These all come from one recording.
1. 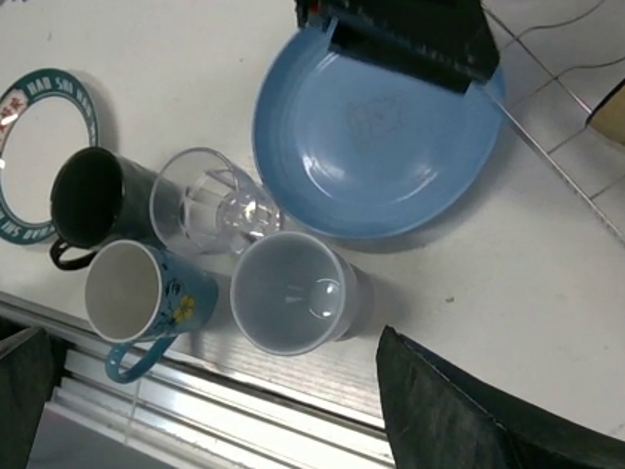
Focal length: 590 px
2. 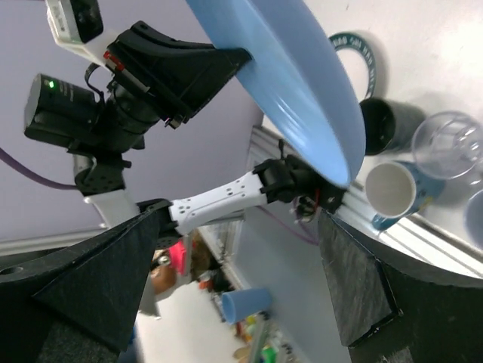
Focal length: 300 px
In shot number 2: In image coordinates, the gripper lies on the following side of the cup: left.
